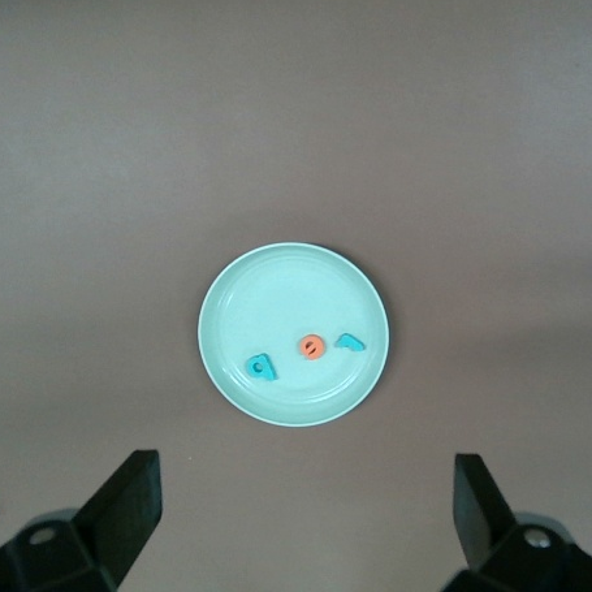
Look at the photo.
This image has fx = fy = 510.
> How much is the width of the blue plate? Tell me briefly.
Roughly 7.8 in.
> Depth estimate for the blue plate, please. Tell me briefly.
Approximately 21.0 in.
